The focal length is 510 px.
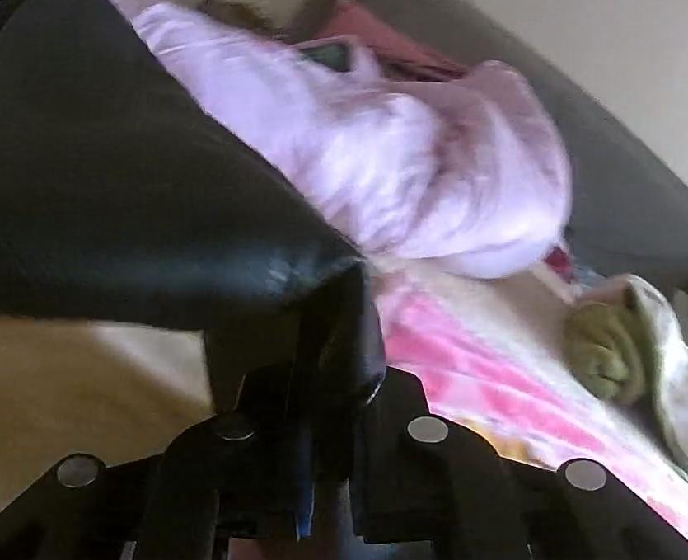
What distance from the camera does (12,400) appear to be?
9.75 inches

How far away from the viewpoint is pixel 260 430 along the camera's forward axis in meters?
0.082

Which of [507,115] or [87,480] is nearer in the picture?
[87,480]

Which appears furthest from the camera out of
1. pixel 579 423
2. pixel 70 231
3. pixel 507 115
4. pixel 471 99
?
pixel 507 115

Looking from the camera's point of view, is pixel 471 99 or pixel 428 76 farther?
pixel 428 76

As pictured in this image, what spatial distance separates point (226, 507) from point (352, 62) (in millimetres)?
1118

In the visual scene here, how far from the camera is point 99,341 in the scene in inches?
12.97

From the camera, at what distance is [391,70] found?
1647 mm

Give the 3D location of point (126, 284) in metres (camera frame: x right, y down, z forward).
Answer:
(-0.032, 0.001, 0.070)

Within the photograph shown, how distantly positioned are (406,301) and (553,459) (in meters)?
0.287

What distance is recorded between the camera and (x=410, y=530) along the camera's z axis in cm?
6.9

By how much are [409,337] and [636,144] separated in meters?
1.829

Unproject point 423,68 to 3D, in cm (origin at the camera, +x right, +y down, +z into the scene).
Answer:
(28.9, -74.1, 167.3)

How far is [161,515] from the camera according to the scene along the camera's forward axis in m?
0.062

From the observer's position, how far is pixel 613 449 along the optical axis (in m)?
0.710

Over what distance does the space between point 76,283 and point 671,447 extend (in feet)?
3.817

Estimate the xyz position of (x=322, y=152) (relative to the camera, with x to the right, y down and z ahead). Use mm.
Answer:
(-27, -161, 632)

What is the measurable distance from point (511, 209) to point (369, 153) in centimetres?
32.0

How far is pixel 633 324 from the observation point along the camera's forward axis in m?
0.946

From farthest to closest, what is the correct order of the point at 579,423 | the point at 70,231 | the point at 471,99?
1. the point at 471,99
2. the point at 579,423
3. the point at 70,231

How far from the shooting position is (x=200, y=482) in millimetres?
69

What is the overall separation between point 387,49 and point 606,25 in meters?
1.028

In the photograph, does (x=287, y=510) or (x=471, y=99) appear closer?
(x=287, y=510)
